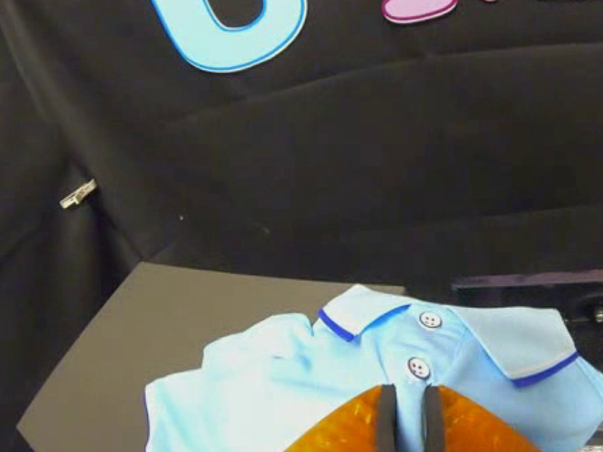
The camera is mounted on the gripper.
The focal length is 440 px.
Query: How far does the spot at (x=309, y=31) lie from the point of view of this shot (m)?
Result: The depth is 0.653 m.
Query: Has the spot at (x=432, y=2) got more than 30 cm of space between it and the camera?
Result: yes
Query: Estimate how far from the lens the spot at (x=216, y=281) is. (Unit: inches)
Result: The spot at (x=216, y=281) sits about 18.5 in away.
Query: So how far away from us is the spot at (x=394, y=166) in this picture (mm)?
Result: 795 mm, roughly.
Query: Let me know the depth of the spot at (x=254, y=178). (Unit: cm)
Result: It's 95.6 cm away.
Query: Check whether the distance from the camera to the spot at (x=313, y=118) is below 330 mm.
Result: no
